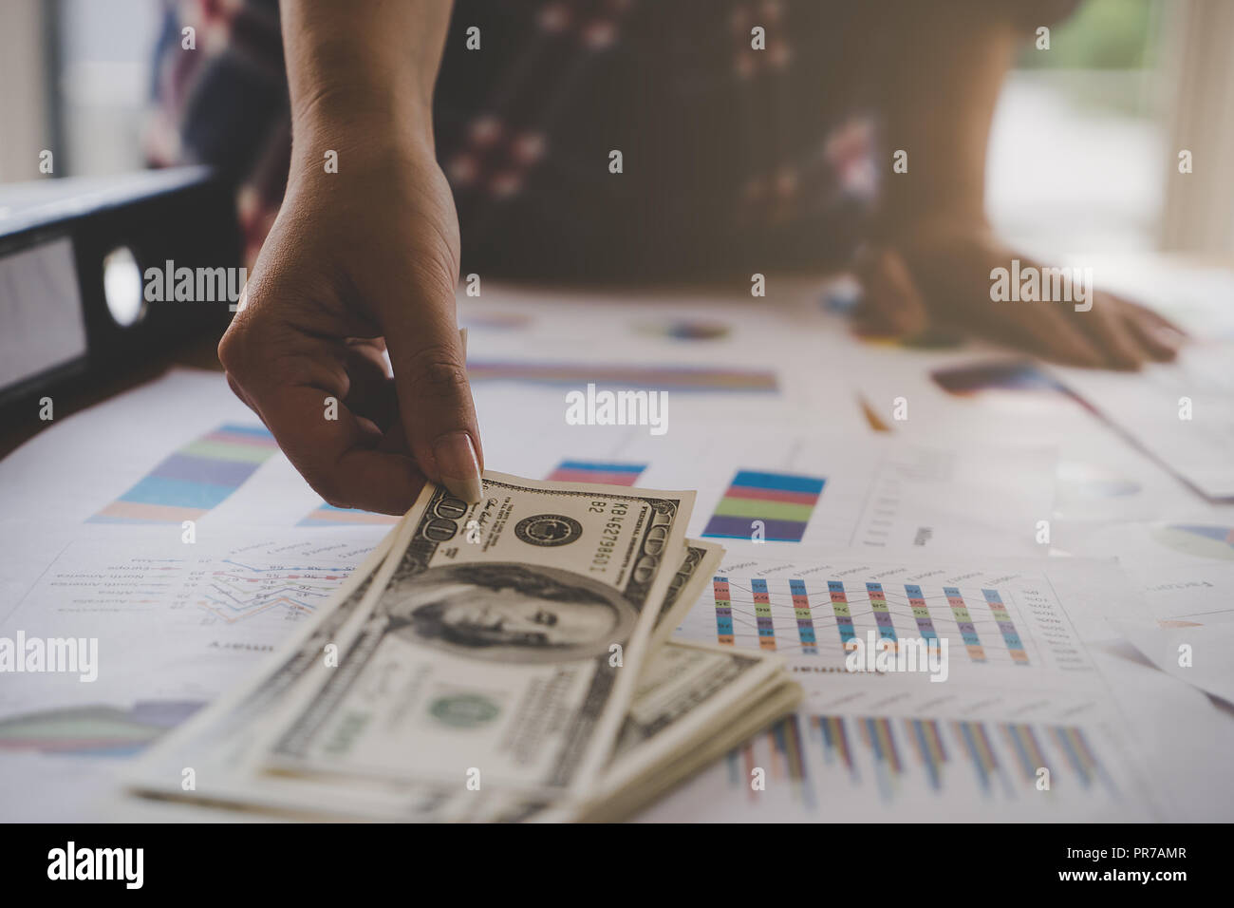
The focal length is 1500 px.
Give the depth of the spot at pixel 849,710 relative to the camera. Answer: 0.368 m
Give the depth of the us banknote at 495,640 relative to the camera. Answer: 0.371 m
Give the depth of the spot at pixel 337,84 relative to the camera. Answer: 0.467 m
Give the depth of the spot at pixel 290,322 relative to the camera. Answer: 0.423 m
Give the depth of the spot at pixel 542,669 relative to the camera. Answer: 0.361 m
